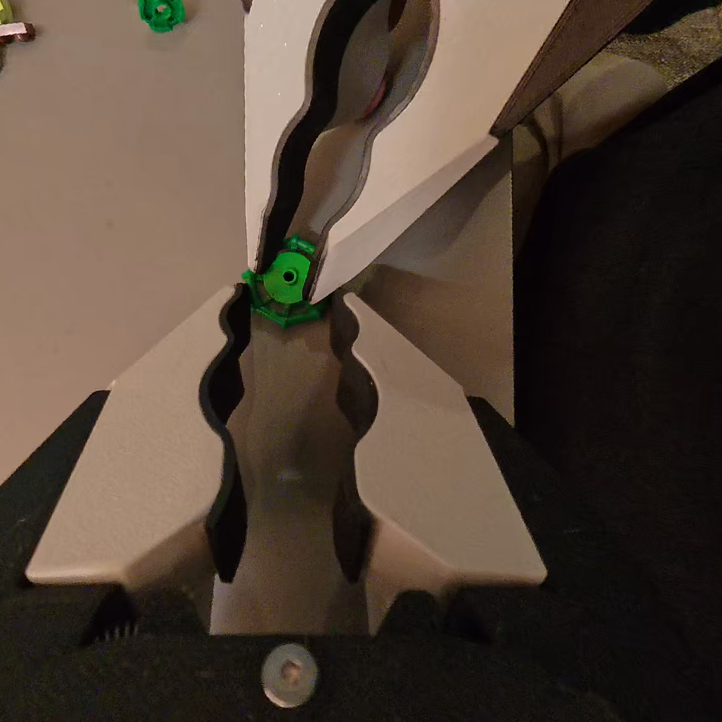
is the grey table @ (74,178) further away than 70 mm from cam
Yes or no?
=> Yes
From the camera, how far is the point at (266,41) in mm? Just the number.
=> 109
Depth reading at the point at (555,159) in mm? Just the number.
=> 263
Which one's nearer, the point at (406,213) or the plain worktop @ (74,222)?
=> point at (406,213)
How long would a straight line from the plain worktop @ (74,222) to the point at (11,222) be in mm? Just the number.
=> 22
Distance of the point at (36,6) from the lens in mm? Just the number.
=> 164
